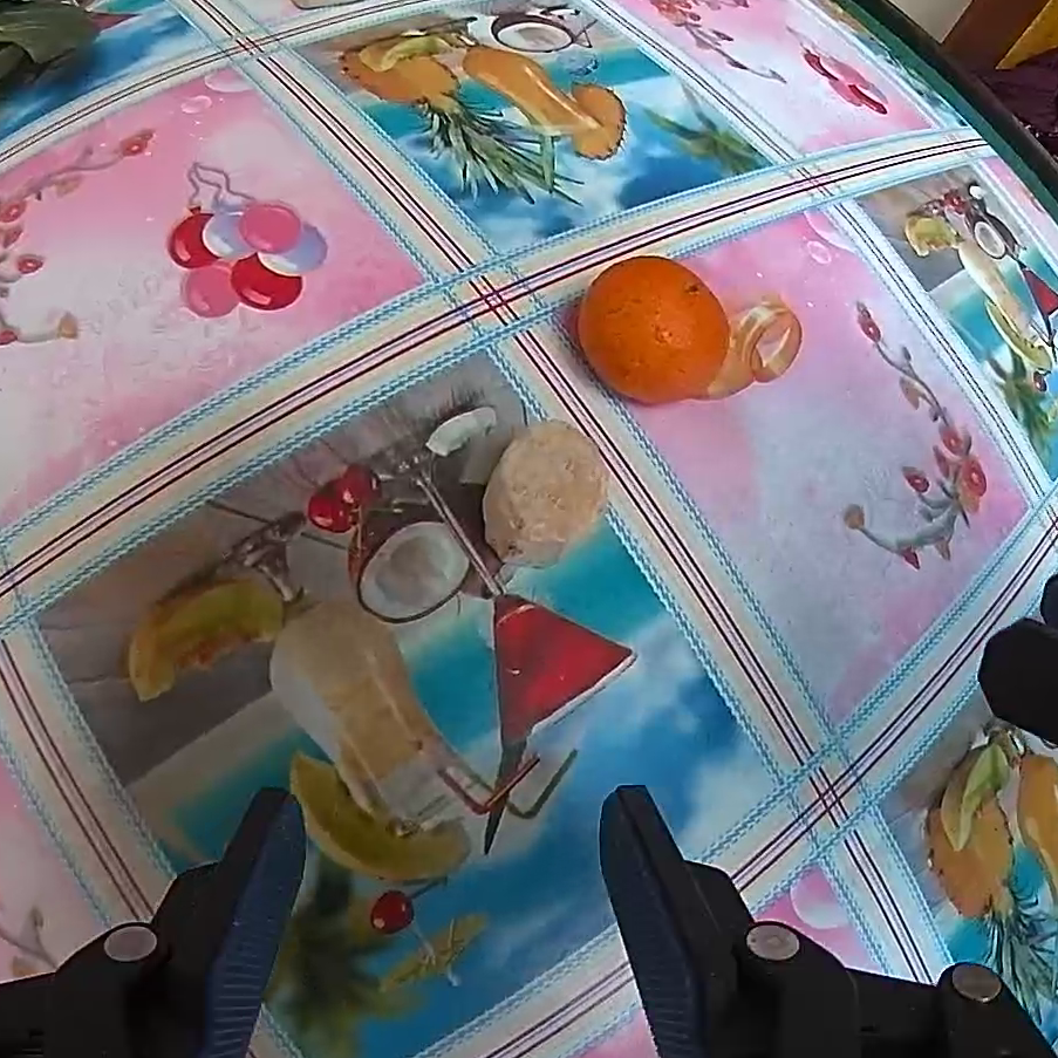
<question>Moving your eyes downward from the top of the picture, which do you hit first: the orange near <652, 326> or the beige cut chunk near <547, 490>?</question>
<answer>The orange</answer>
<question>Working up from the photo's lower edge, would the orange near <652, 326> be met sooner than the beige cut chunk?</question>
<answer>No</answer>
